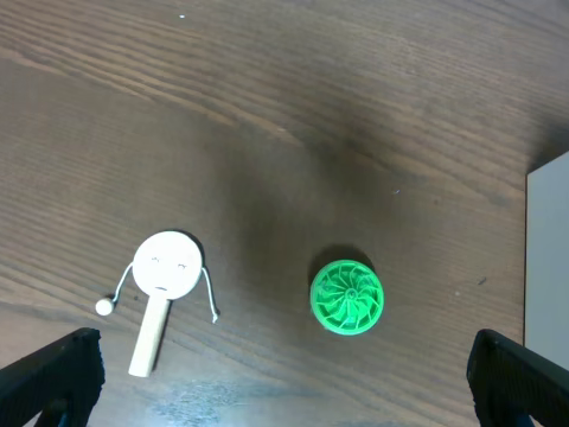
- From the camera's view, does putting your hand on the left side of the white rattle and pushing move the white rattle toward the green ribbed disc?
= yes
- Would pushing the white rattle away from the green ribbed disc send it rightward in this image?
= no
